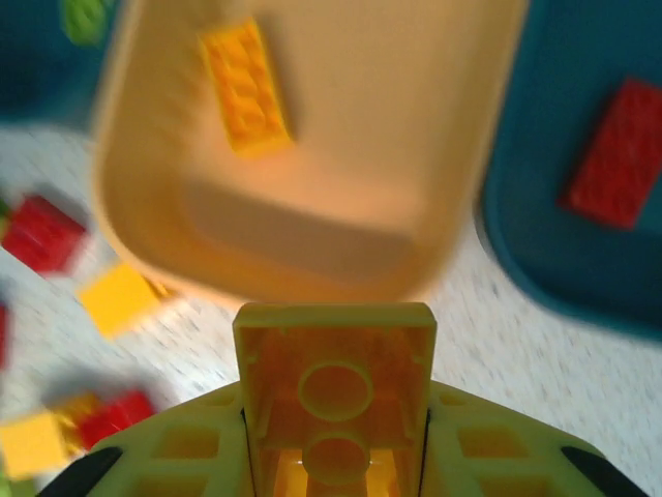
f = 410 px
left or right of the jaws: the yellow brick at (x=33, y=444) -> Left.
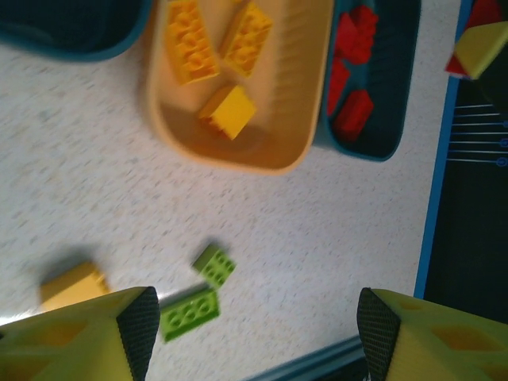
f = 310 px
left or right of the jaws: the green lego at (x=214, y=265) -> Left.
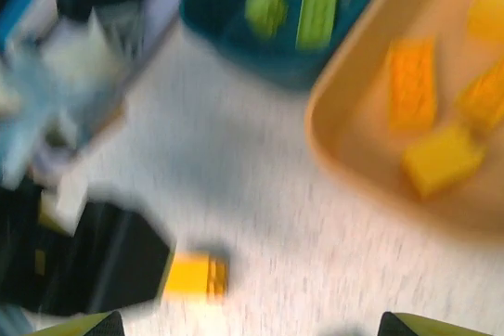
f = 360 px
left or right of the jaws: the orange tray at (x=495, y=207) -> Right.
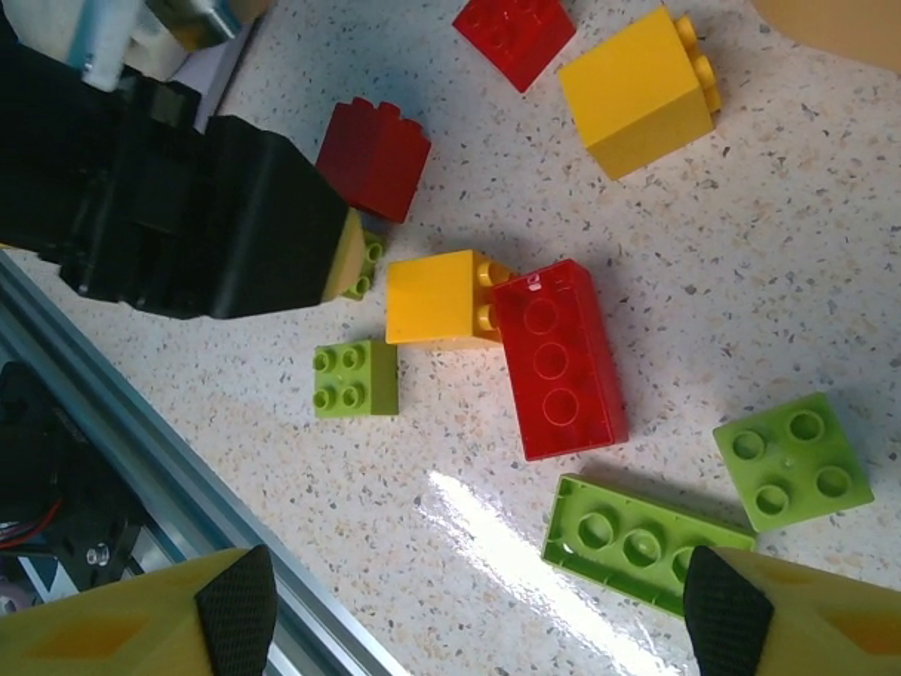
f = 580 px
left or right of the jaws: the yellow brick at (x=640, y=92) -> Right.
